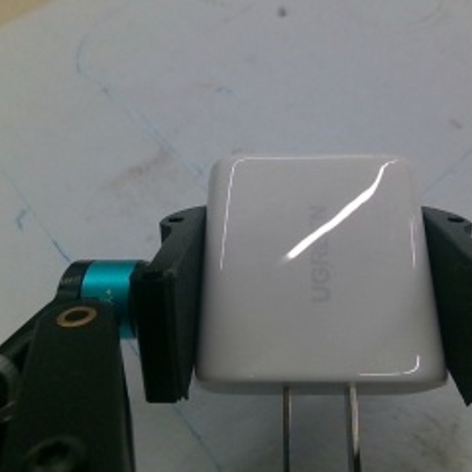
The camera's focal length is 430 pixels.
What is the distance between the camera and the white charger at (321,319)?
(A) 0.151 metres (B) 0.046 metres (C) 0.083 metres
C
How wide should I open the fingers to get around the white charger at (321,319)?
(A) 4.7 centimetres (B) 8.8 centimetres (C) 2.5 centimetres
A
